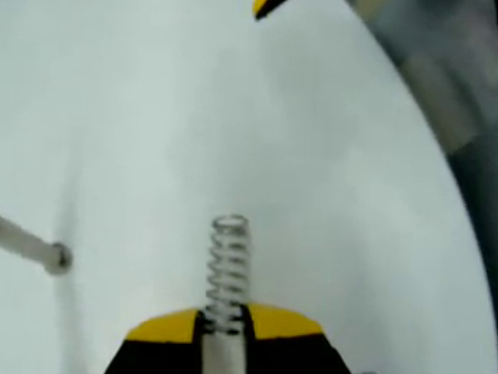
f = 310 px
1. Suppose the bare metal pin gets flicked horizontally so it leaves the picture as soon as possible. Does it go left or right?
Left.
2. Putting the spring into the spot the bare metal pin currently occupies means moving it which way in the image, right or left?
Left.
